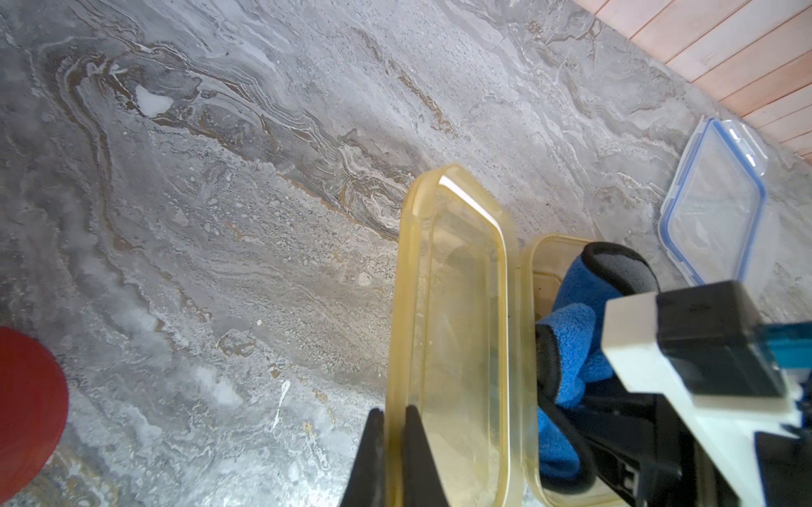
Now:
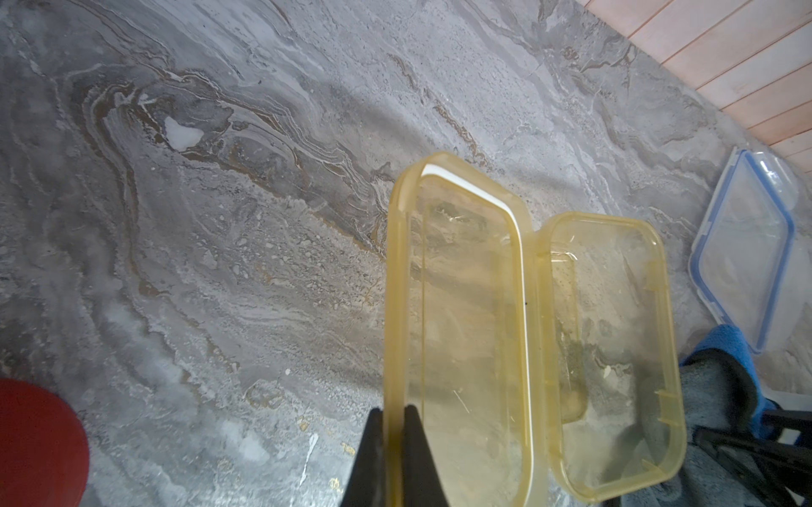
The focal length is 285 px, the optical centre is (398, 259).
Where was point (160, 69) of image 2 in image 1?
[130, 41]
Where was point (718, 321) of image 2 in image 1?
[689, 280]
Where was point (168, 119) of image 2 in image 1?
[138, 88]
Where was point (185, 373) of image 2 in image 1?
[160, 322]
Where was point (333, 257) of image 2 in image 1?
[302, 216]
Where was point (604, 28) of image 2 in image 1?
[568, 4]
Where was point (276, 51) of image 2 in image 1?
[243, 25]
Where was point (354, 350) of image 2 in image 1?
[324, 303]
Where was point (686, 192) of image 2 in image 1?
[654, 159]
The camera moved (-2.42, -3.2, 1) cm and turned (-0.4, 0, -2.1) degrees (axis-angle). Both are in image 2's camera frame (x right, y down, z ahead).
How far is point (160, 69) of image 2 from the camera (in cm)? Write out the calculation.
In image 1: (130, 41)
Lens distortion: small, but non-square pixels can throw off triangulation
Depth by eye ≈ 17.8 cm
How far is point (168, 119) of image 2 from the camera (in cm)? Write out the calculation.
In image 1: (138, 88)
Lens distortion: small, but non-square pixels can throw off triangulation
Depth by eye ≈ 17.6 cm
